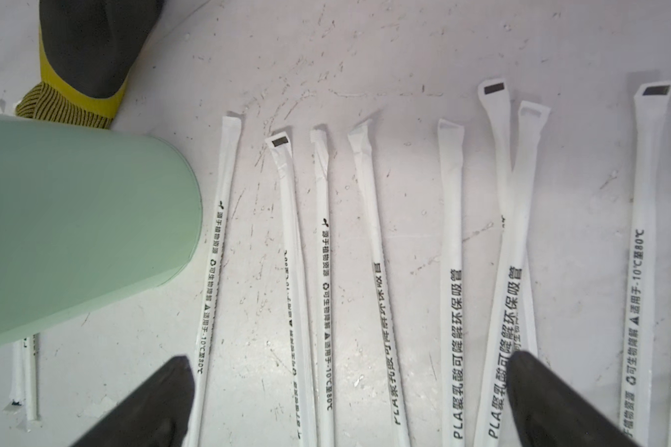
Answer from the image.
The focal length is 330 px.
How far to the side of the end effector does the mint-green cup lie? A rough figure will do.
Left by 12cm
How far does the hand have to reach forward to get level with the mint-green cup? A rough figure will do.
5cm
